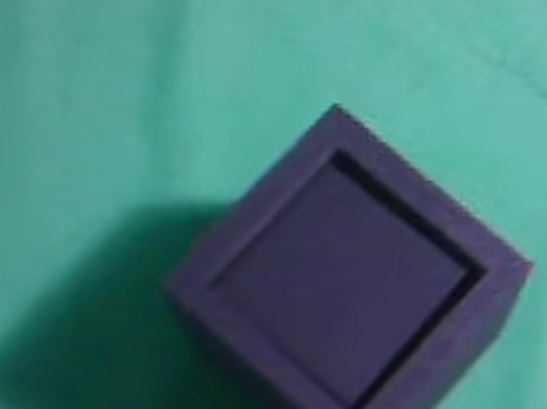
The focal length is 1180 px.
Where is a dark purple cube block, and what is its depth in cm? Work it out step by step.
Location: (348, 285)
Endpoints: (261, 382), (446, 197)
Size in the image = sqrt((446 - 261)**2 + (382 - 197)**2) = 262 px
Real size ~ 8.2 cm
Distance from the camera = focal length * real size / size in the image = 1180 * 8.2 / 262 = 36.9 cm
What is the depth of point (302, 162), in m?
0.37
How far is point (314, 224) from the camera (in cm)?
36.7
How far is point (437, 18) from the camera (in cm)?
48.0
